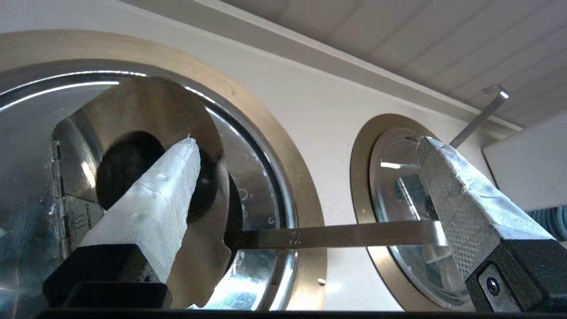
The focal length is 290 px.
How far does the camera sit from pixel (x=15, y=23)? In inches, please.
8.4 in
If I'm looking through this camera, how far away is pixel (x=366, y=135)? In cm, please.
38.5 cm
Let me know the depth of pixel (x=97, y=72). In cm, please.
22.0 cm
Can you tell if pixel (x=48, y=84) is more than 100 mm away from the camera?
yes
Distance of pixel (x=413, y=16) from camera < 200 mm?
no
